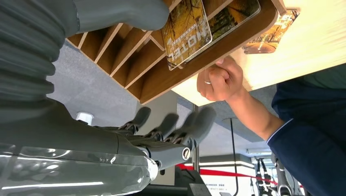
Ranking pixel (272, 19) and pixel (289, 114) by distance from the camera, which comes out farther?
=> pixel (289, 114)
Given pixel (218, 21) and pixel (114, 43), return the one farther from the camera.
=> pixel (114, 43)
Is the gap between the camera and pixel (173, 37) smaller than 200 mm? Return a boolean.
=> true
